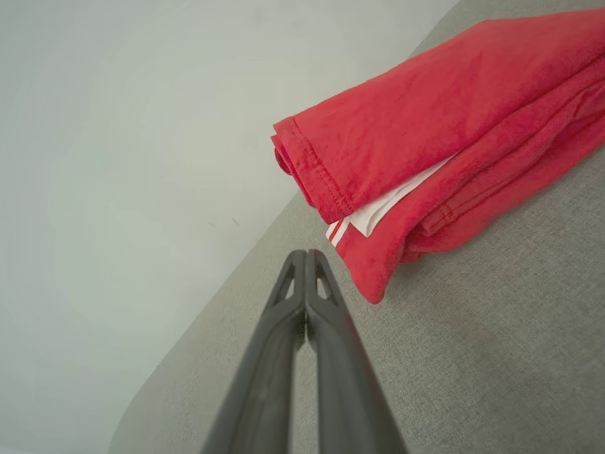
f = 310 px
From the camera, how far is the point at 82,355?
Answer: 31 inches
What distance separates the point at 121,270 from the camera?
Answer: 26 inches
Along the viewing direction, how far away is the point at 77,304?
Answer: 28 inches
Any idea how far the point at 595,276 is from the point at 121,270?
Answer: 30 inches
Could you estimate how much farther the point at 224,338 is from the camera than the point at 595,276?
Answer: 10 inches
